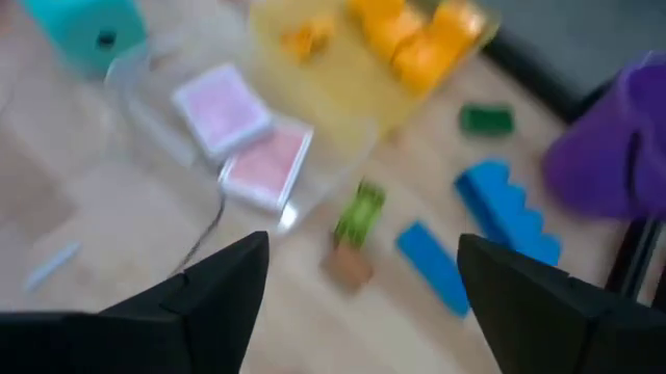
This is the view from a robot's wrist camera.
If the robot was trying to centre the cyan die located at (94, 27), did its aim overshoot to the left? no
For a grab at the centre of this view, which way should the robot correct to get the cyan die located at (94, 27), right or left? left
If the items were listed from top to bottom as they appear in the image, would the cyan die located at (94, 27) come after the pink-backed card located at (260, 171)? no
